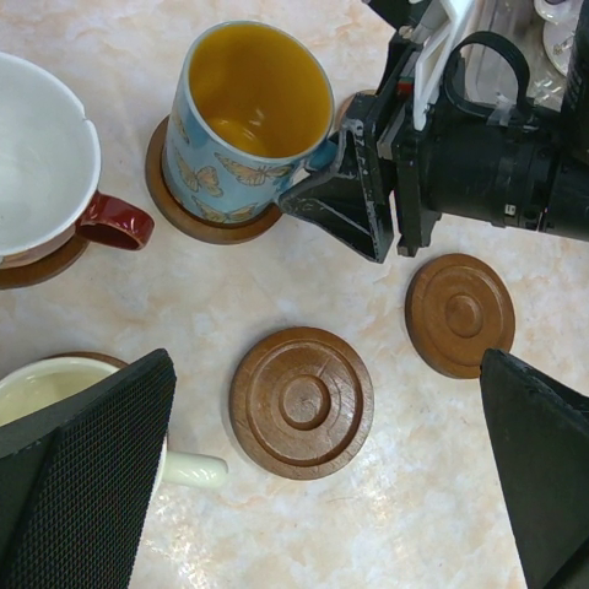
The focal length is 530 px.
> Within 0.05 m, is the end effector aimed at the blue mug? Yes or no?
No
> Is the target, the red handle, left or right of where the fingers are? Tell me briefly.
The lateral correction needed for the red handle is to the left.
> Please report the distance between the fingertips and the dark coaster at [301, 385]. [metres] Round it. Tell me briefly.
From the fingertips, the distance to the dark coaster at [301, 385] comes to 0.24 m.
> Estimate the camera's range to the red handle. [metres] Round it. Tell me briefly.
The range from the camera to the red handle is 0.29 m.
